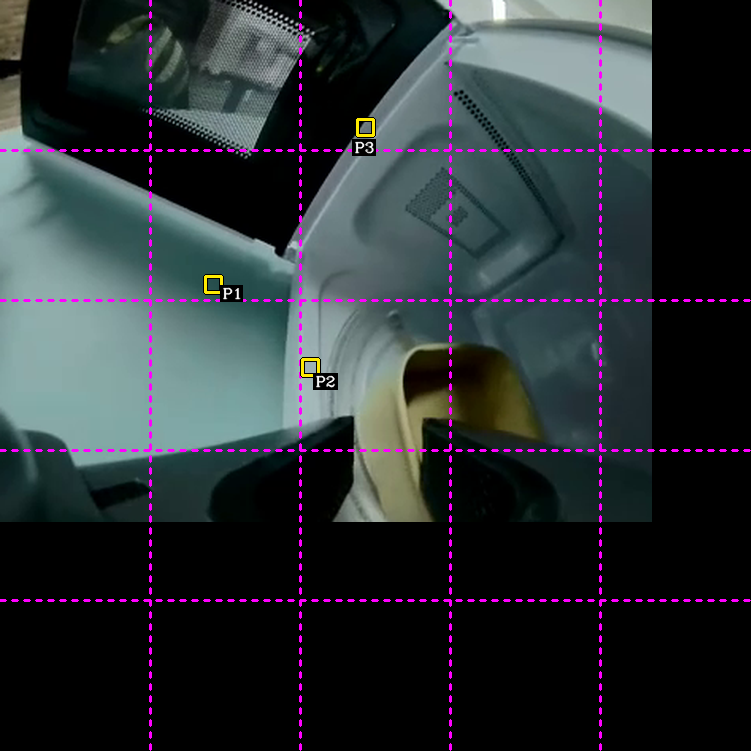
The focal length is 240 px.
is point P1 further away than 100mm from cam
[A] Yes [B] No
[A]
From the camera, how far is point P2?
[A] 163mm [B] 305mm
[A]
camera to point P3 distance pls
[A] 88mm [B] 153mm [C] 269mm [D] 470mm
[B]
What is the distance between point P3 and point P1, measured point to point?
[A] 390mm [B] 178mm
[B]
